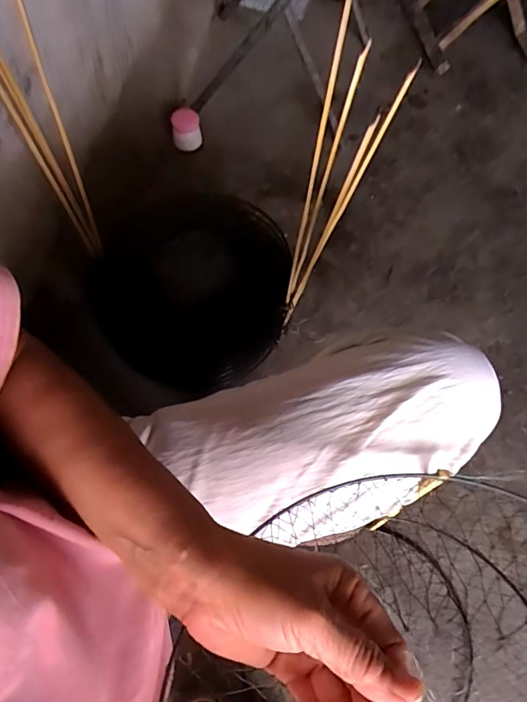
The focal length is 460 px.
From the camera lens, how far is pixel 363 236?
98.5 cm

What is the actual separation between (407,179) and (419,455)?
34.29 inches

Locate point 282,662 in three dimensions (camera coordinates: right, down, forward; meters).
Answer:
(0.010, 0.174, 0.227)

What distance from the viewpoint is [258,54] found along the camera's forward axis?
100.5cm

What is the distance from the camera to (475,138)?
115.6 centimetres

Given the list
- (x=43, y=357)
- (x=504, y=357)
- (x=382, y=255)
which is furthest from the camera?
(x=382, y=255)

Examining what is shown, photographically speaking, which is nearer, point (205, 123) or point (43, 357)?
point (43, 357)

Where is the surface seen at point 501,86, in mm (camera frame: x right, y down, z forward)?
(572, -616, 1256)

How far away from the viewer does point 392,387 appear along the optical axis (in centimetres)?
33.8

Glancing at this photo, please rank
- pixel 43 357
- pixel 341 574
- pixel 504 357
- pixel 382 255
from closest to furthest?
pixel 341 574 < pixel 43 357 < pixel 504 357 < pixel 382 255

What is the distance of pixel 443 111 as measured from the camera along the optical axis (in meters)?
1.18

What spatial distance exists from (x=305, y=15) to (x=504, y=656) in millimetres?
1471

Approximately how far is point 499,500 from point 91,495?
0.66 m

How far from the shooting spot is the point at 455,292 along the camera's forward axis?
93.6 centimetres

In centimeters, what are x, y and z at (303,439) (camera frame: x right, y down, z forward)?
(2.9, 7.3, 34.7)

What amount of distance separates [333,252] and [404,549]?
575 millimetres

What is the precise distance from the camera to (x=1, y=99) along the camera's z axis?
60.1 cm

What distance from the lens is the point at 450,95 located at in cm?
120.8

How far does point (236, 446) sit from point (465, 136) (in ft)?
3.52

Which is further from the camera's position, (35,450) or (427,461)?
(427,461)

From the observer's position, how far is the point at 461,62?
4.122 ft

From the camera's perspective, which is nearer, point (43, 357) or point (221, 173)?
point (43, 357)

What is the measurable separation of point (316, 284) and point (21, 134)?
0.52m
